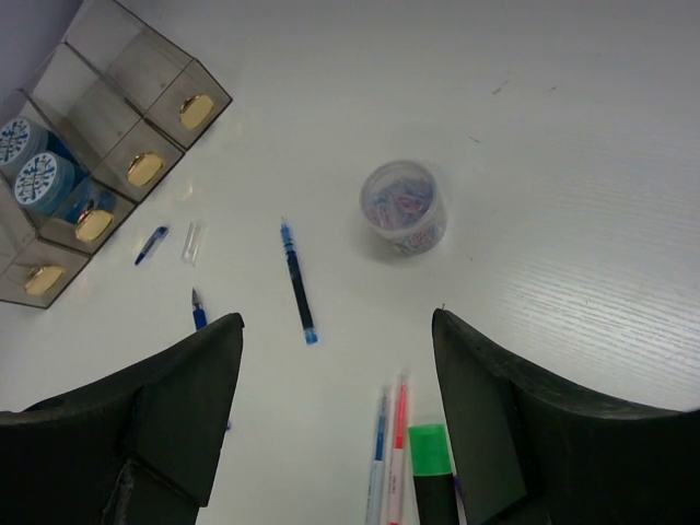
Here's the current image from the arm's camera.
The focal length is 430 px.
From where the picture was taken, the blue pen seen at (296,279) is about 38 cm away.
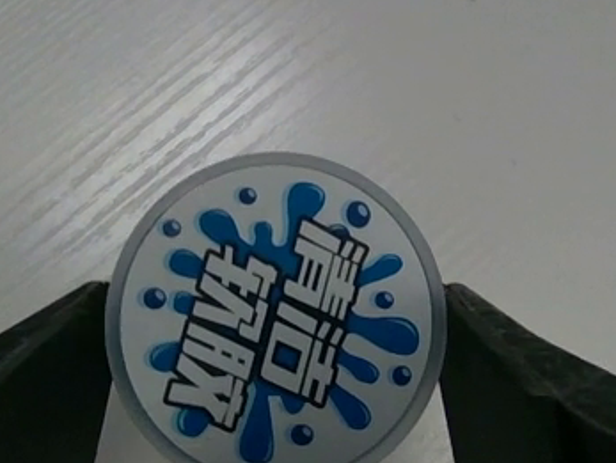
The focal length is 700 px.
From where the picture was taken, the splash-printed roll seen at (283,327) is about 12 cm away.
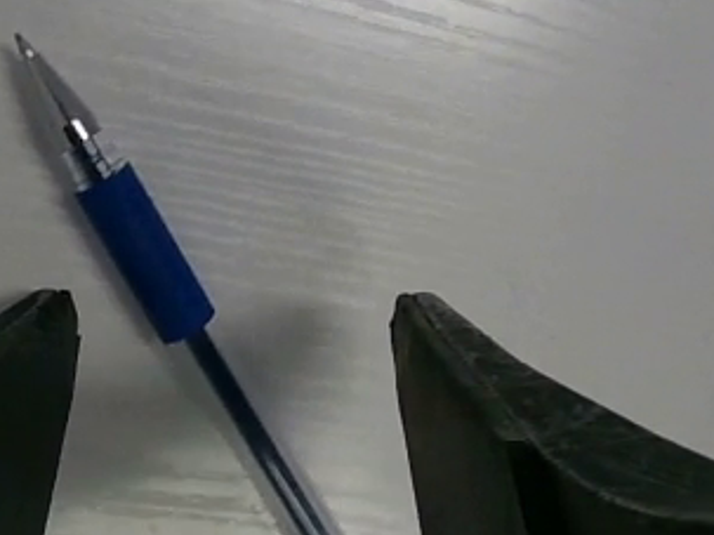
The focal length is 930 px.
From where the picture was taken, the surface at (580,359) is about 19 cm away.
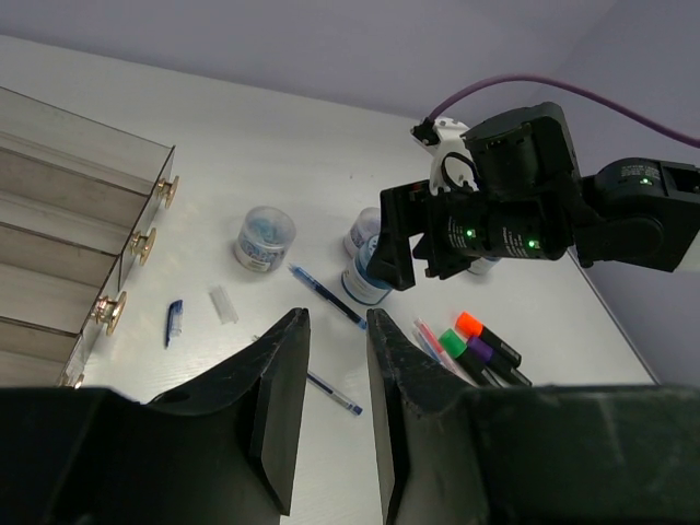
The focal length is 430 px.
From where the picture was taken, the surface at (638,242) is about 29 cm away.
